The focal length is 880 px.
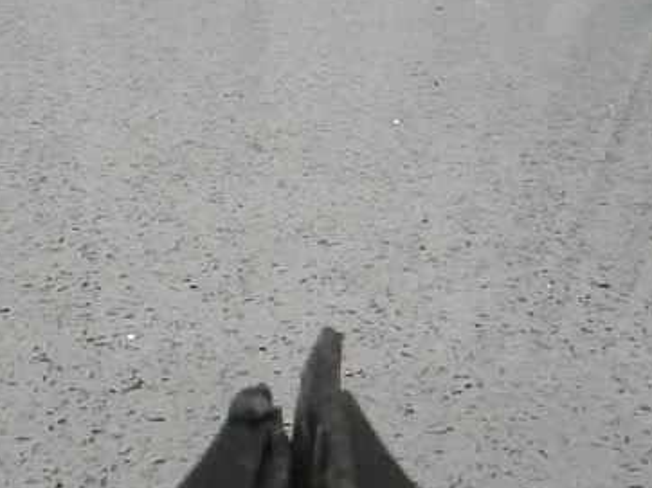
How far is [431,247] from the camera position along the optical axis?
11.77 inches

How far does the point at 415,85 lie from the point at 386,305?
0.21 m

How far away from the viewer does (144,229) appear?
0.30 m

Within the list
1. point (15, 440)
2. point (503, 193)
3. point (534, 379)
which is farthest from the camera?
point (503, 193)

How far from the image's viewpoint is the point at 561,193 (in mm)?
342

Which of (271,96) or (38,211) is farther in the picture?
(271,96)

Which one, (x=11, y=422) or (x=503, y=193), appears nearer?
(x=11, y=422)

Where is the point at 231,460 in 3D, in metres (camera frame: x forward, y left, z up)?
(0.093, 0.010, -0.023)

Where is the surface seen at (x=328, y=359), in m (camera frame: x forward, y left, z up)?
(0.125, 0.000, -0.016)

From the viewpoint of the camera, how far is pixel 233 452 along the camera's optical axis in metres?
0.09

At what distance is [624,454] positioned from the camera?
0.701 ft

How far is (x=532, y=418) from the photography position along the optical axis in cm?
22.3

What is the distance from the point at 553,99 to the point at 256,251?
0.696 ft

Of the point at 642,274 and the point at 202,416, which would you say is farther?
the point at 642,274

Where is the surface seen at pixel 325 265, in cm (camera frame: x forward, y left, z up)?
(28.4, 0.0, -0.7)

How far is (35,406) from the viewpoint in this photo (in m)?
0.22

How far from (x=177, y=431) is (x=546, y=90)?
303 millimetres

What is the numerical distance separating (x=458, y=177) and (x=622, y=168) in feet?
0.23

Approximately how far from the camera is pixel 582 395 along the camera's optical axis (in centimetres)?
23.3

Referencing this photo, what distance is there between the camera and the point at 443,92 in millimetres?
437

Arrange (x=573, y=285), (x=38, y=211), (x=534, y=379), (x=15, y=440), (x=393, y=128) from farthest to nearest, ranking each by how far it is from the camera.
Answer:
(x=393, y=128) > (x=38, y=211) > (x=573, y=285) > (x=534, y=379) > (x=15, y=440)

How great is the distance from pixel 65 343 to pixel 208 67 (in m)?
0.24

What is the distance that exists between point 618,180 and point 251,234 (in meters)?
0.15
